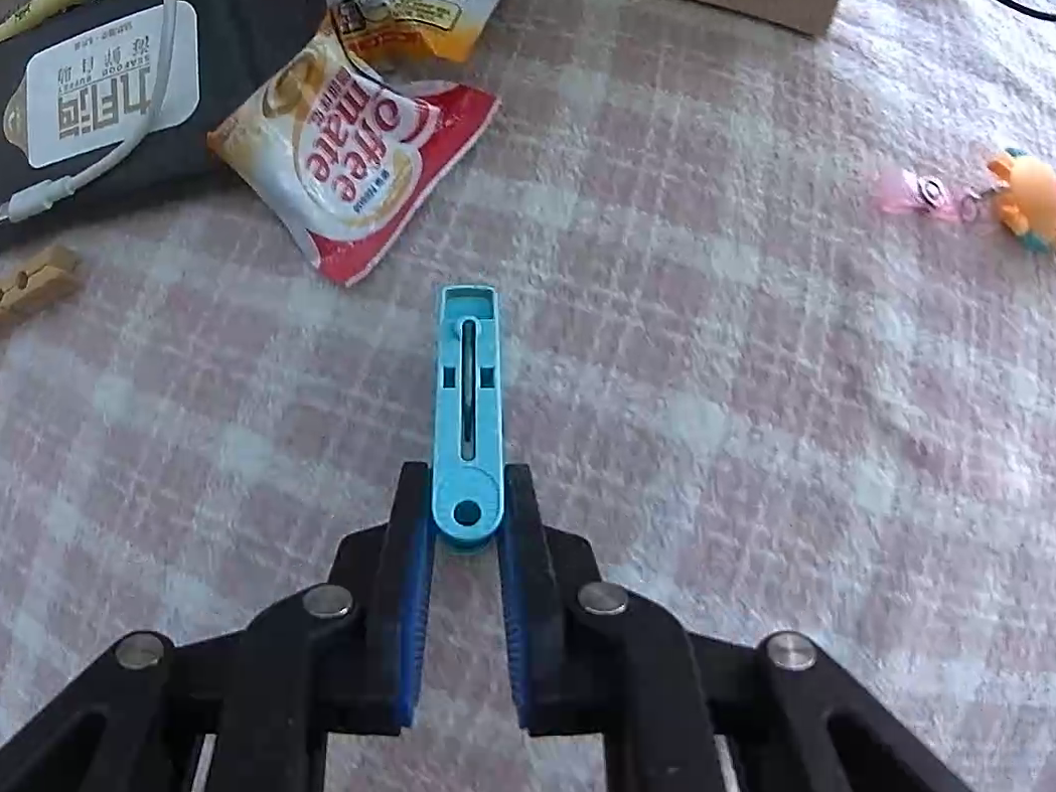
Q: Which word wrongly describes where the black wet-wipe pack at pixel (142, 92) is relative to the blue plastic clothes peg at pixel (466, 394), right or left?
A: right
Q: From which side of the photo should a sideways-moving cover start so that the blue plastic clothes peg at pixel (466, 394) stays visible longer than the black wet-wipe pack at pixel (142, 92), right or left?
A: left
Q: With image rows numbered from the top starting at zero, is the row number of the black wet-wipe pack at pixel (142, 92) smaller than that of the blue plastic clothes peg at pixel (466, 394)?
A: yes
